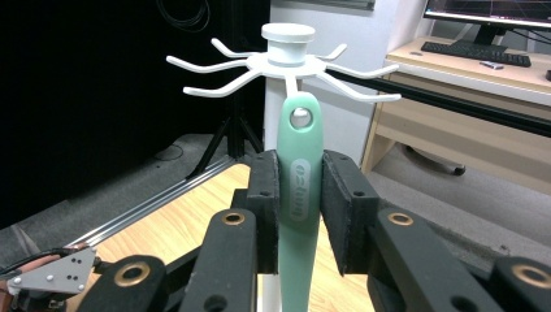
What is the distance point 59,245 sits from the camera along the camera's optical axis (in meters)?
1.227

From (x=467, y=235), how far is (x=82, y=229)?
6.110 ft

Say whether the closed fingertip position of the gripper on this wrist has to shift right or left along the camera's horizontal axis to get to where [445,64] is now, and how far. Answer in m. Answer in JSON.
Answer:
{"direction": "right", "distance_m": 0.718}

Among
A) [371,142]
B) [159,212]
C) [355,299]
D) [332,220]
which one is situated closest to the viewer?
[332,220]

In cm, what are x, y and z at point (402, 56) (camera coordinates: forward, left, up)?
(127.1, -57.5, 44.8)

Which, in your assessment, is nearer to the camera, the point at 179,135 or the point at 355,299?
the point at 355,299

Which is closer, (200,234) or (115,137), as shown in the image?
(200,234)

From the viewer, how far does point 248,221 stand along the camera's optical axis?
0.068 m

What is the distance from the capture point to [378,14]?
4.104 ft

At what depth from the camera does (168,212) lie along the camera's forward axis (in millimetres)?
617

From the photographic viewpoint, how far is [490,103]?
1131 millimetres

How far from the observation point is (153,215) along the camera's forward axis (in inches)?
23.98

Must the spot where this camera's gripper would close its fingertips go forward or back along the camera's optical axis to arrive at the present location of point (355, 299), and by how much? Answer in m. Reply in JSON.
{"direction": "forward", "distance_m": 0.361}

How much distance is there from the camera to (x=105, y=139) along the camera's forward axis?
1.325 m

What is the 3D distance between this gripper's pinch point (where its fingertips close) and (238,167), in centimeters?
66.4

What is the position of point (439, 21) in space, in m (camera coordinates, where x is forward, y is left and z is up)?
(1.777, -1.045, 0.851)

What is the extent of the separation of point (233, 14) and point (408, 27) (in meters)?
0.876

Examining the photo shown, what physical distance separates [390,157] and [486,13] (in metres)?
0.959

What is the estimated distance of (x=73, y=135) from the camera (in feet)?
3.939

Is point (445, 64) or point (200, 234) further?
point (445, 64)

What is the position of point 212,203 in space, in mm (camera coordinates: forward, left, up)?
(644, 143, -109)

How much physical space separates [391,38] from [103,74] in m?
1.280

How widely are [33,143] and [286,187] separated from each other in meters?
1.372

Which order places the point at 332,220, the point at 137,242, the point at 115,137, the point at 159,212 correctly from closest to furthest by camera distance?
the point at 332,220 < the point at 137,242 < the point at 159,212 < the point at 115,137

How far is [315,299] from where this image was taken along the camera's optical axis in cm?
47.1

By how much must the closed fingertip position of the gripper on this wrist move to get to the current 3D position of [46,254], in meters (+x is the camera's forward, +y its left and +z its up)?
(0.226, 0.285, -0.112)

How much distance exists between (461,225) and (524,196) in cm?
55.7
